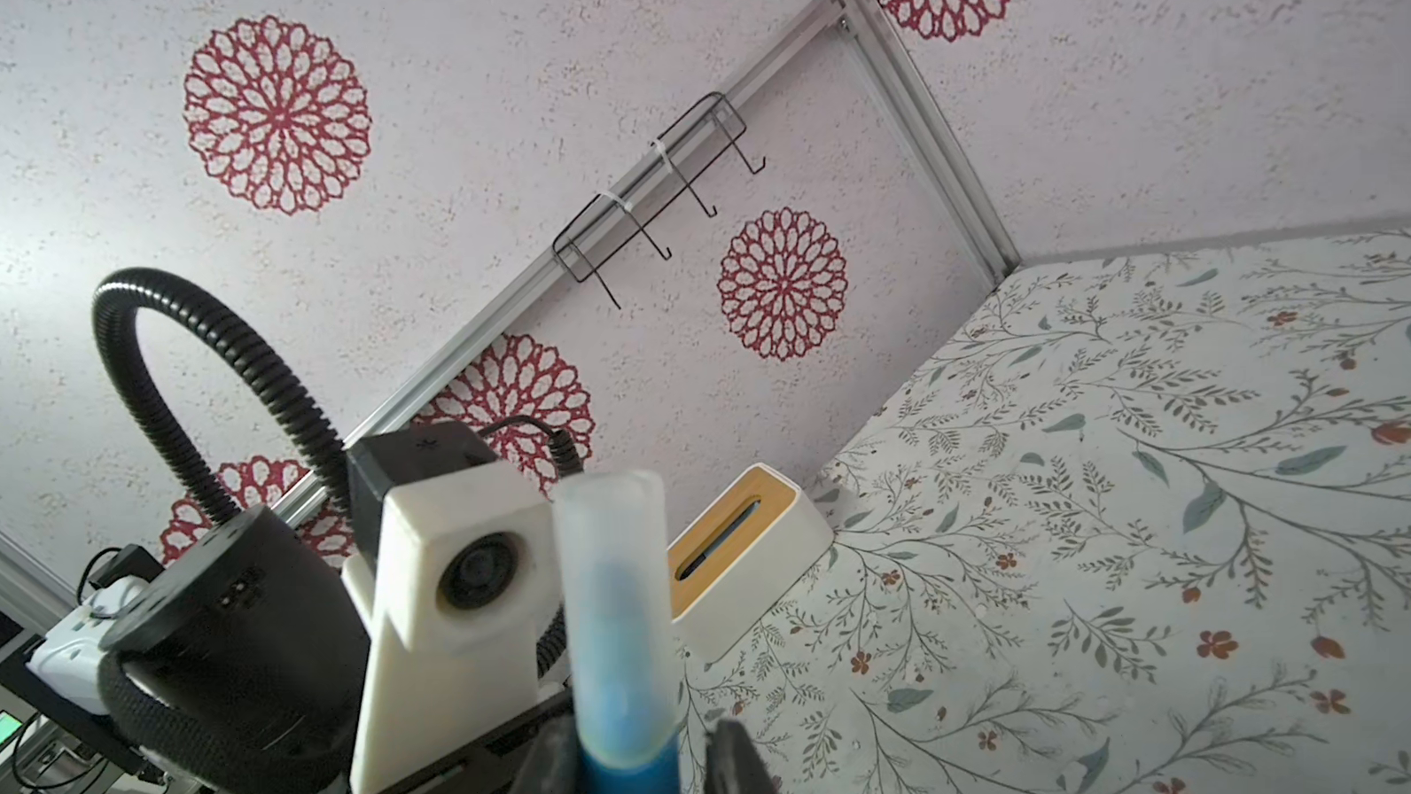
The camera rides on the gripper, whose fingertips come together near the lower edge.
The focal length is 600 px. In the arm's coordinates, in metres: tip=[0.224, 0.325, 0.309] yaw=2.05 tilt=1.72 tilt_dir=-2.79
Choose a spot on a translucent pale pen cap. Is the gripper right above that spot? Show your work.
Translucent pale pen cap: at (615, 596)
Going straight down, the gripper lands: below the image
Offset right in the image ≈ 0.017 m
Offset up in the image ≈ -0.007 m (measured in the arm's xy plane; from this camera angle, the point appears above the landing spot)
Image right, in the arm's axes = (cos(yaw), sin(yaw)) = (cos(2.05), sin(2.05)) = (-0.461, 0.887)
Image up, in the arm's axes = (-sin(yaw), cos(yaw)) = (-0.887, -0.461)
Move = offset right · image right + offset up · image up = 0.017 · (-0.461, 0.887) + (-0.007) · (-0.887, -0.461) = (-0.002, 0.018) m
Target = tip + move = (0.224, 0.325) + (-0.002, 0.018) = (0.222, 0.343) m
Length of the move = √((-0.002)² + 0.018²) = 0.018 m
Lined up (within 0.02 m)? 0.018 < 0.02, so yes
